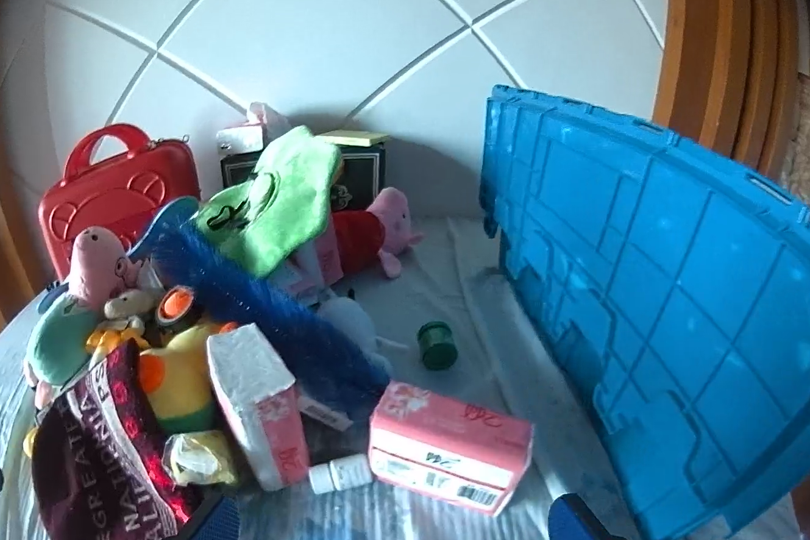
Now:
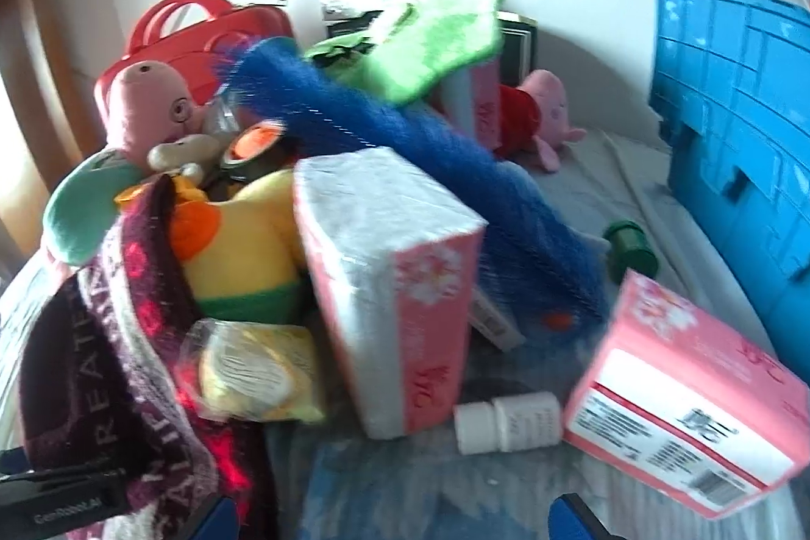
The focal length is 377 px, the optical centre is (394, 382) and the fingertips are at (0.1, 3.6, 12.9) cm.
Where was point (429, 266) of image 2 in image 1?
[272, 406]
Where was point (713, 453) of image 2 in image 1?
[456, 475]
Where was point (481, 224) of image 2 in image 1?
[293, 382]
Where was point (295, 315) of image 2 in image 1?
[213, 421]
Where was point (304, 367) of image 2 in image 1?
[223, 454]
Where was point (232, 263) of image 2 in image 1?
[176, 395]
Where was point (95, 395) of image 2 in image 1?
[86, 476]
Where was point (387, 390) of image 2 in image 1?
[267, 464]
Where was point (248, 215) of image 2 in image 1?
[179, 362]
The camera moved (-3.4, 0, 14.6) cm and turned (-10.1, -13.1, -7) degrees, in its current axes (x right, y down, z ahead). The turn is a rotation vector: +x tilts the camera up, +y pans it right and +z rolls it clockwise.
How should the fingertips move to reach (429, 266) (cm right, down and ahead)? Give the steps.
Match in image 1: (272, 406)
Lens distortion: too large to triangulate
Depth by eye ~ 11.4 cm
Right of the camera = (x - centre x) * depth / focal length = (429 - 394) * 11.4 / 377 = 1.1 cm
Down from the camera = (y - centre y) * depth / focal length = (266 - 382) * 11.4 / 377 = -3.5 cm
From the fingertips = (right, down, depth) - fingertips = (1.1, -3.5, 11.4) - (0.1, 3.6, 12.9) = (1.0, -7.1, -1.5) cm
Between the fingers? no
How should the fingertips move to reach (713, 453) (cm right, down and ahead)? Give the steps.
Match in image 1: (456, 475)
Lens distortion: too large to triangulate
Depth by eye ~ 11.2 cm
Right of the camera ~ 13.2 cm
Down from the camera ~ 3.0 cm
From the fingertips = (right, down, depth) - fingertips = (13.2, 3.0, 11.2) - (0.1, 3.6, 12.9) = (13.1, -0.6, -1.7) cm
Between the fingers? no
